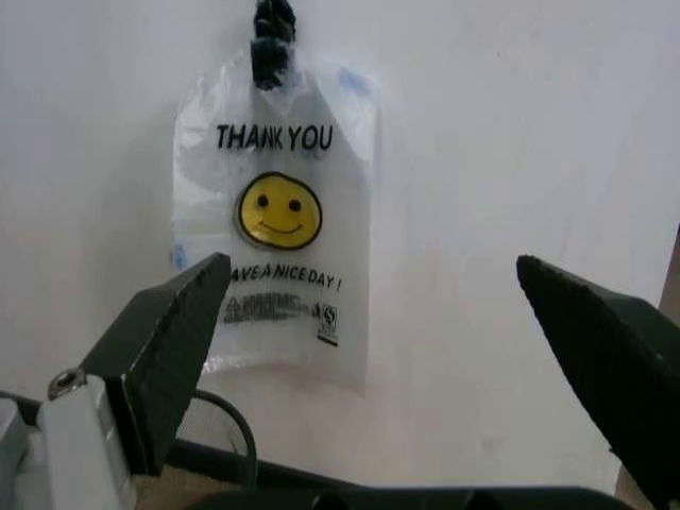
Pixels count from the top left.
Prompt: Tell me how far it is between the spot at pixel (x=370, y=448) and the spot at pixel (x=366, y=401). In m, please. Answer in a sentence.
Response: My estimate is 0.072m.

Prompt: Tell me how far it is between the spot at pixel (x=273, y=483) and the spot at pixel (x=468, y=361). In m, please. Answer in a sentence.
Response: My estimate is 0.379m.

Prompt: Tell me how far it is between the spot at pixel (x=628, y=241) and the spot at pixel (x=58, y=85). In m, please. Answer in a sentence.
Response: My estimate is 0.877m.

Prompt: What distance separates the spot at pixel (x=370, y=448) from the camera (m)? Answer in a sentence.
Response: The depth is 0.586m.

